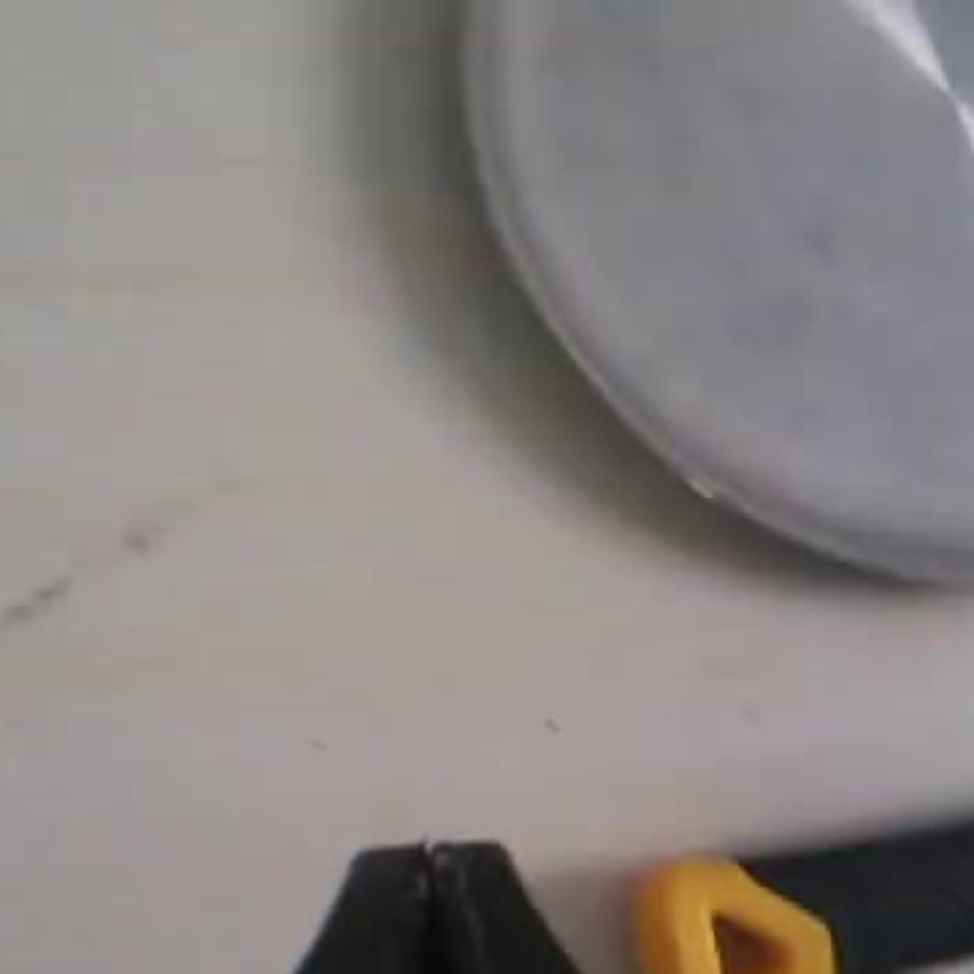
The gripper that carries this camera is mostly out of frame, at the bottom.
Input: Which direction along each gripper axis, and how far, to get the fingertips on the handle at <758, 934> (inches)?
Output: right 2.7in, down 3.5in, forward 5.0in
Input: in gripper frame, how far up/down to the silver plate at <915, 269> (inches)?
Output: up 1.2in
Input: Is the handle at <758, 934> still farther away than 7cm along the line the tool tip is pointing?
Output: yes
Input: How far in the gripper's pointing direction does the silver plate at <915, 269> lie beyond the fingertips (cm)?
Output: 22.7cm
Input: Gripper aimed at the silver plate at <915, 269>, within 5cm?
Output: no
